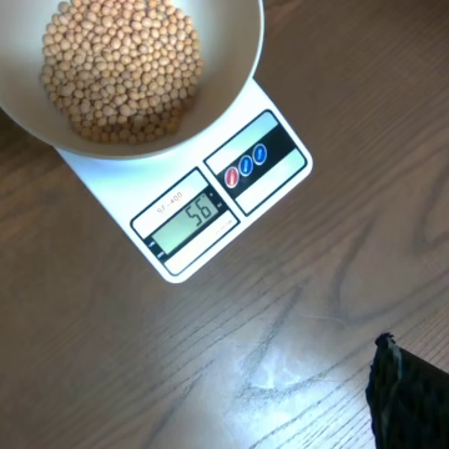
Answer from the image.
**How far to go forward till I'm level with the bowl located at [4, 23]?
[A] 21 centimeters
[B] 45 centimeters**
A

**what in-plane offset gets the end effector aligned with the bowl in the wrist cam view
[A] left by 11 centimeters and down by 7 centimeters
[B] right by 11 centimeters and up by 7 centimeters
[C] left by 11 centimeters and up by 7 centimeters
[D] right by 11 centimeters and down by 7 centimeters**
C

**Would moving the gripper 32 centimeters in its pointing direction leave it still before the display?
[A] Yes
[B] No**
B

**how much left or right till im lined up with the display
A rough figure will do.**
Right by 1 centimeter.

